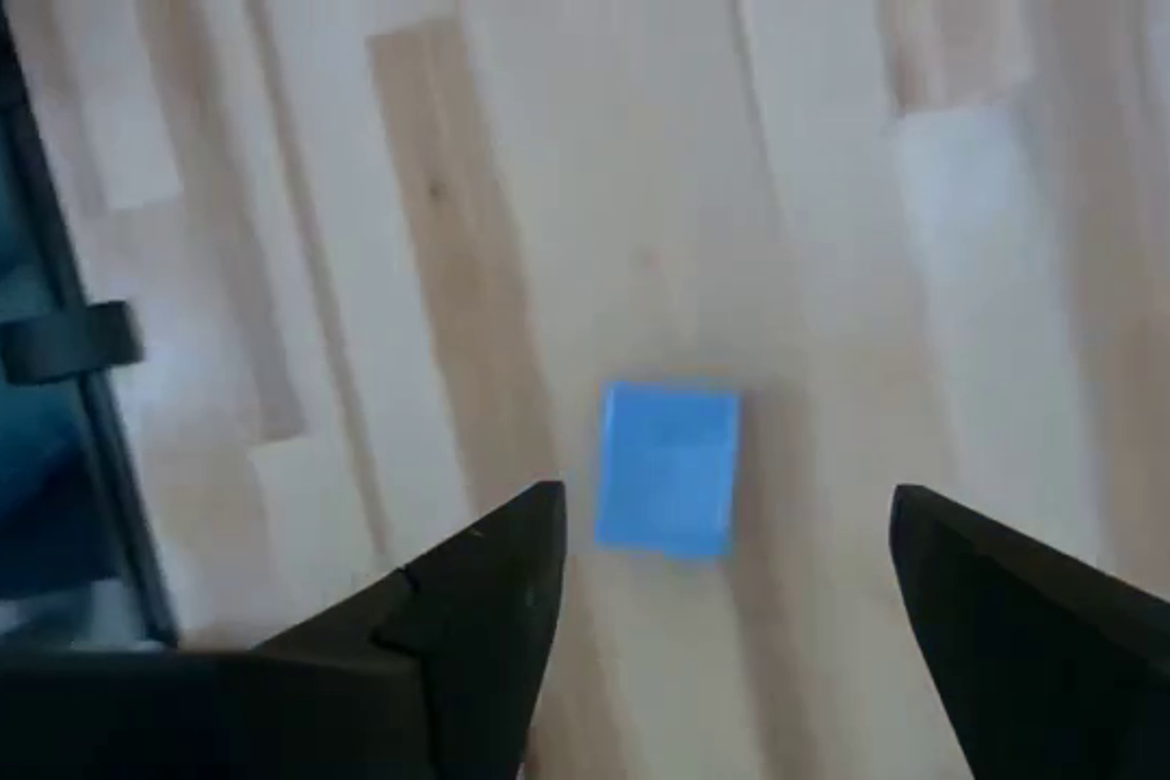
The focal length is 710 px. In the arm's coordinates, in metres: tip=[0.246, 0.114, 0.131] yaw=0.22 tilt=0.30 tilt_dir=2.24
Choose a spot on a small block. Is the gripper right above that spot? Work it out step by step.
Small block: pixel (672, 469)
Where the gripper would land: (748, 408)
Offset right in the picture: about -0.023 m
Offset up in the picture: about -0.017 m
Picture right, in the arm's axes = (cos(yaw), sin(yaw)) = (cos(0.22), sin(0.22)) = (0.976, 0.218)
Picture up, in the arm's axes = (-sin(yaw), cos(yaw)) = (-0.218, 0.976)
Move = offset right * picture right + offset up * picture up = -0.023 * (0.976, 0.218) + (-0.017) * (-0.218, 0.976) = (-0.019, -0.022) m
Target = tip + move = (0.246, 0.114) + (-0.019, -0.022) = (0.227, 0.092) m
Distance to move = sqrt((-0.019)^2 + (-0.022)^2) = 0.029 m
Lined up (within 0.02 m)? 0.029 >= 0.02, so no
